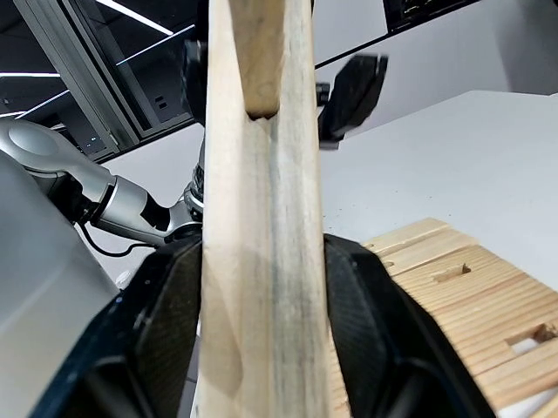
the spot at pixel (43, 160) rearward offset from the spot at pixel (275, 104) (inches):
6.8
measured distance the spot at pixel (240, 65) to the spot at pixel (490, 292) (inches):
10.7
distance between the spot at pixel (275, 104) and the spot at pixel (294, 380) (inches):
3.6
further back: the spot at pixel (13, 360) or the spot at pixel (294, 380):
spot at pixel (13, 360)
more distant of the spot at pixel (490, 292) / the spot at pixel (240, 65):
spot at pixel (490, 292)
the spot at pixel (323, 266) depth value (inches):
3.5
